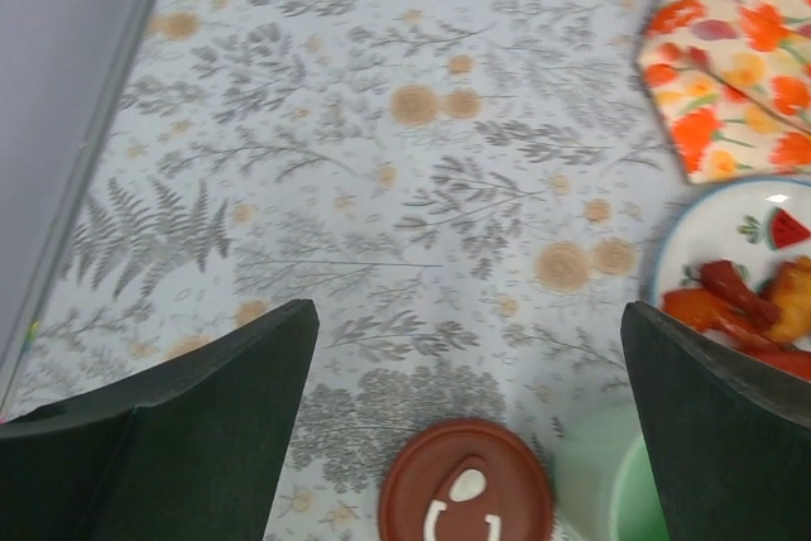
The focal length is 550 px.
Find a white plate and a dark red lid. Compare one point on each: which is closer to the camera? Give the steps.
White plate: at (721, 228), depth ≈ 41.9 cm
Dark red lid: at (465, 489), depth ≈ 34.7 cm
Comparison: 34.7 < 41.9
Closer to the camera: dark red lid
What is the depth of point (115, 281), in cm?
40.5
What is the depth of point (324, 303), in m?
0.403
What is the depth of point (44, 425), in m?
0.066
